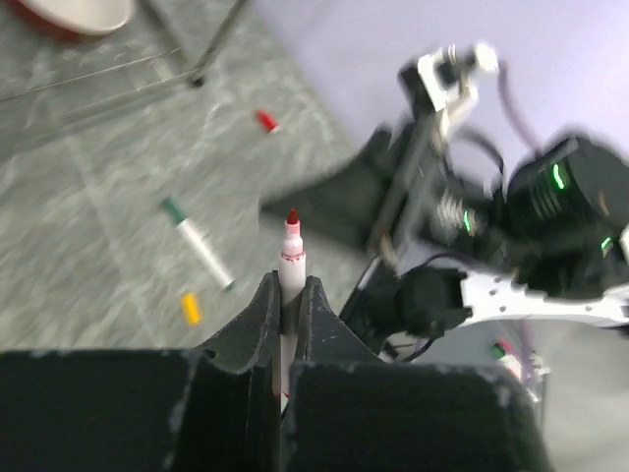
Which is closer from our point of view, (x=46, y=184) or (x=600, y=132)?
(x=46, y=184)

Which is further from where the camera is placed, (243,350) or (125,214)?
(125,214)

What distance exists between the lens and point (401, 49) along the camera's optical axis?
0.612m

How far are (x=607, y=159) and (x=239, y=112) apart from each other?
43.8 centimetres

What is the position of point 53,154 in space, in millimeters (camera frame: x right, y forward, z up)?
(-249, 364, 80)

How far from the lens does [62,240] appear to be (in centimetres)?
34.7

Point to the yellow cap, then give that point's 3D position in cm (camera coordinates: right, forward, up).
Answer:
(190, 308), at (-12.7, 39.7, -7.2)

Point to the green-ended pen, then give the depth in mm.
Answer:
(200, 246), 428 mm

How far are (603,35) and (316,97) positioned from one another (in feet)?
1.346

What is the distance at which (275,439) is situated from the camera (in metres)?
0.076

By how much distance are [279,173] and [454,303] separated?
291 mm

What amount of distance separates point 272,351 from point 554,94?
645 millimetres

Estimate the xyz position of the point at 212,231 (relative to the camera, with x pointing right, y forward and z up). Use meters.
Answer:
(-0.118, 0.451, 0.008)

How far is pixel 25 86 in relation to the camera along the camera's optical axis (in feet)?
1.202

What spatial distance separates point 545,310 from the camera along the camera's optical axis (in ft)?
1.493

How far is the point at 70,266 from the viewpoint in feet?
1.129

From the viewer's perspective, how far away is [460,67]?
259 mm

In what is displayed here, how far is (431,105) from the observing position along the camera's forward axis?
0.879ft

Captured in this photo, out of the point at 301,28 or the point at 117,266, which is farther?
the point at 301,28

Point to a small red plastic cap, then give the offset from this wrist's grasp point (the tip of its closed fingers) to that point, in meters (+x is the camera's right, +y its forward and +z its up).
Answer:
(266, 121), offset (-0.061, 0.408, 0.187)
